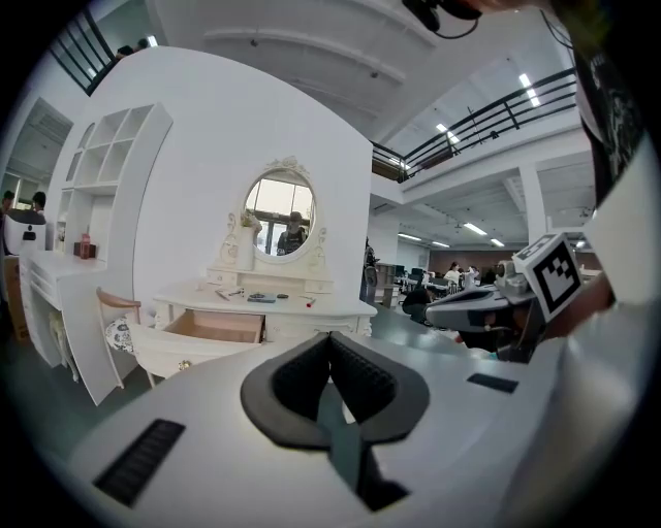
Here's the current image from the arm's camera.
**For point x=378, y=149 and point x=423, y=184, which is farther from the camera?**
It would be point x=378, y=149.

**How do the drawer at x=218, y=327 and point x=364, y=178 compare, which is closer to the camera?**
The drawer at x=218, y=327 sits closer.

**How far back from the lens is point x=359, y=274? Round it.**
It's roughly 115 cm from the lens.

